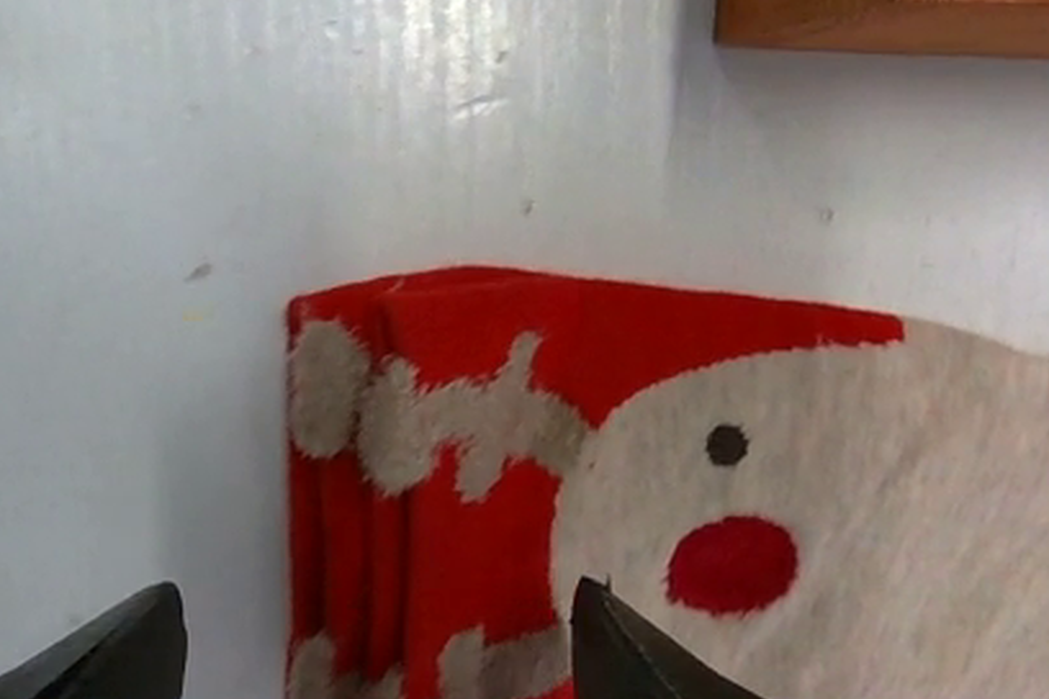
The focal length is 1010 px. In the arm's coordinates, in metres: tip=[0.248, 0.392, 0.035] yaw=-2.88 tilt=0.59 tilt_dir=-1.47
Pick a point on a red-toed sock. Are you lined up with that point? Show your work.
Red-toed sock: at (934, 535)
Spot straight below the gripper: (371, 594)
Gap right in the image: about 0.090 m
Gap up in the image: about 0.005 m
Image right, in the arm's axes = (cos(yaw), sin(yaw)) = (cos(-2.88), sin(-2.88)) = (-0.966, -0.259)
Image up, in the arm's axes = (-sin(yaw), cos(yaw)) = (0.259, -0.966)
Move = gap right * image right + gap up * image up = 0.090 * (-0.966, -0.259) + 0.005 * (0.259, -0.966) = (-0.086, -0.028) m
Goal = tip + move = (0.248, 0.392) + (-0.086, -0.028) = (0.162, 0.364) m
Length of the move = sqrt((-0.086)^2 + (-0.028)^2) = 0.090 m
Lined up (within 0.02 m)? 0.090 >= 0.02, so no
